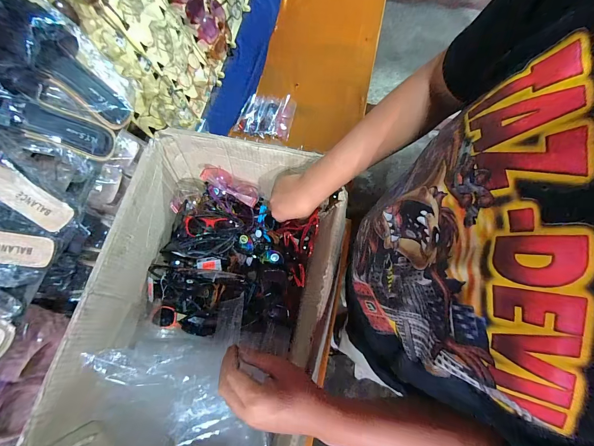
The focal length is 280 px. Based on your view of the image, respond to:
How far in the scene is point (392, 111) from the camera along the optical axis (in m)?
0.429

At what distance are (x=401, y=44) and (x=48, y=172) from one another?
1972 millimetres

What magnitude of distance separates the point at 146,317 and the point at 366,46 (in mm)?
1128

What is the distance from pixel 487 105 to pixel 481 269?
126mm

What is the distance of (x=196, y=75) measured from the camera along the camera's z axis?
0.848 m

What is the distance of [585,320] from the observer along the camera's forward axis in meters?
0.150

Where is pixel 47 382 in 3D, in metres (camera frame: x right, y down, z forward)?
(-0.334, 0.213, 0.380)

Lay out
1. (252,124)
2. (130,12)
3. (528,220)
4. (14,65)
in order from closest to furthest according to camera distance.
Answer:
(528,220)
(14,65)
(130,12)
(252,124)

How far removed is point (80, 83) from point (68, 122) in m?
0.071

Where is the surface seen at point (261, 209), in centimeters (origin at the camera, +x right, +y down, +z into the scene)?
(-8.1, -3.2, 65.8)

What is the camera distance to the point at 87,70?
1.552 ft

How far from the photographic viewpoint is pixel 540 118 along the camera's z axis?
7.01 inches

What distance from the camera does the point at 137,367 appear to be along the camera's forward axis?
0.475m

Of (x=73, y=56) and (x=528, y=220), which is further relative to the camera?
(x=73, y=56)

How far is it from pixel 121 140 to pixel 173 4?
44.0 centimetres

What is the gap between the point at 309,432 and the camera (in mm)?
352

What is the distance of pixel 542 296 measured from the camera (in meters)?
0.170

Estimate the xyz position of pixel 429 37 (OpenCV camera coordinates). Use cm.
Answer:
(84.5, -117.9, 180.8)

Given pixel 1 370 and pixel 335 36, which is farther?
pixel 335 36

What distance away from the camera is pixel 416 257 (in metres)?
0.283

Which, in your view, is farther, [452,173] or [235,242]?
[235,242]

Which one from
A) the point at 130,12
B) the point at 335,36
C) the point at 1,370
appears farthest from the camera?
the point at 335,36

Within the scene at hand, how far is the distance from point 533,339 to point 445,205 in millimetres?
114
